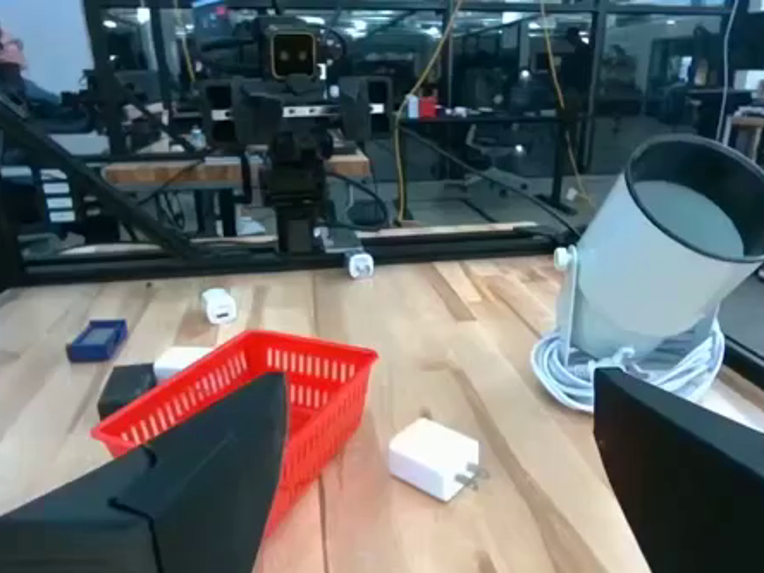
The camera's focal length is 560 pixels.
Question: In a swap of the white plug-in charger block seen at (431, 453) and the white power adapter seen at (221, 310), is the white plug-in charger block seen at (431, 453)'s trip across the image toward the left or right?
1. right 2. left
Answer: 2

Question: To keep a tool well away from the white power adapter, on which side of the white plug-in charger block seen at (431, 453) should it wait, left or right in the image?
1. right 2. left
Answer: 1

